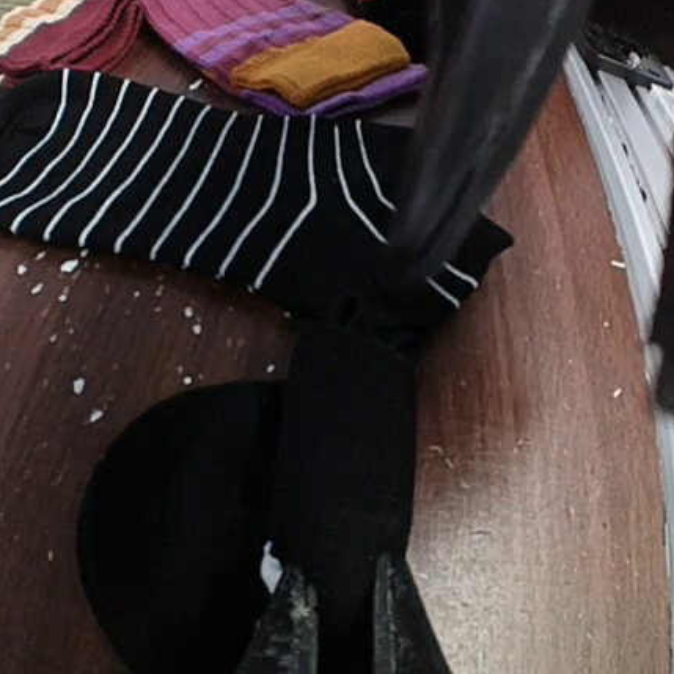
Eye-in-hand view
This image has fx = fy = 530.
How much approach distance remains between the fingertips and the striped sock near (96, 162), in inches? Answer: 4.0
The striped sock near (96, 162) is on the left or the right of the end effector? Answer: left
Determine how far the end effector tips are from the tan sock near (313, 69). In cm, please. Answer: 17.9
